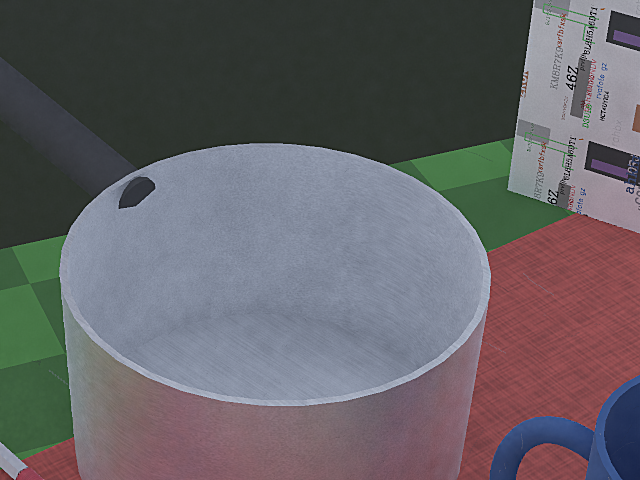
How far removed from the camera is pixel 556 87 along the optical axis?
2.746 feet

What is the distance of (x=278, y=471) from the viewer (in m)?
0.621

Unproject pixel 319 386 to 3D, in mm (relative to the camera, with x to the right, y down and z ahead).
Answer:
(0, 65, 747)

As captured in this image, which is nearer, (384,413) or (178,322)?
(384,413)

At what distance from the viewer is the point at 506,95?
136.4 cm

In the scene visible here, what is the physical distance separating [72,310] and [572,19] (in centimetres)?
30.7

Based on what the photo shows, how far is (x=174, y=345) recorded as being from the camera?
30.12 inches

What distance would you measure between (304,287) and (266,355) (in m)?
0.037

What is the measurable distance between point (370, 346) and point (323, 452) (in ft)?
0.515

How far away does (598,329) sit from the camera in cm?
79.6

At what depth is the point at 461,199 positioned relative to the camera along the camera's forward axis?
2.877 ft

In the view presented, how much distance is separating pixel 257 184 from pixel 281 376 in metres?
0.086

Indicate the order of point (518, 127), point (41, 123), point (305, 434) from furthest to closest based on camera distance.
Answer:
point (518, 127) > point (41, 123) > point (305, 434)

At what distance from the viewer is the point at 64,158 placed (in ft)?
2.373

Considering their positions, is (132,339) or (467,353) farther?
(132,339)

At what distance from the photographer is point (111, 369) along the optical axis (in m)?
0.623

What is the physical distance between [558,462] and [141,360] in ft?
0.621

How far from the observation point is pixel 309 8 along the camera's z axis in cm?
123.3

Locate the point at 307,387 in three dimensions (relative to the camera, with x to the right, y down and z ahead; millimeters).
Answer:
(-6, 65, 747)

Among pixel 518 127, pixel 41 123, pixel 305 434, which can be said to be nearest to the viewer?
pixel 305 434

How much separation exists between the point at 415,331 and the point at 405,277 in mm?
26

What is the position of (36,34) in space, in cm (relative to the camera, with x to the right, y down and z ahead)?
(-19.3, -14.0, 114.9)
